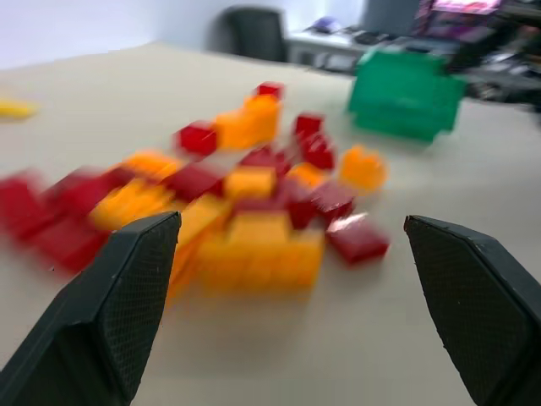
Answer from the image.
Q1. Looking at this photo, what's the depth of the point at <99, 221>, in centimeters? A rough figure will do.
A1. 19 cm

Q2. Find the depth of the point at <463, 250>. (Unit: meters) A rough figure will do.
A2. 0.07 m

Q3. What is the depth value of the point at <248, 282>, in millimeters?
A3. 177 mm

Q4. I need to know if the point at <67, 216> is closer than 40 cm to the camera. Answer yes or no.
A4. yes

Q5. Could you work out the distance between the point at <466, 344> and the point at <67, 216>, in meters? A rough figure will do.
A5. 0.21 m

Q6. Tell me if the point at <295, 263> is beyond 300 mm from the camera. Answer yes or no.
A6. no

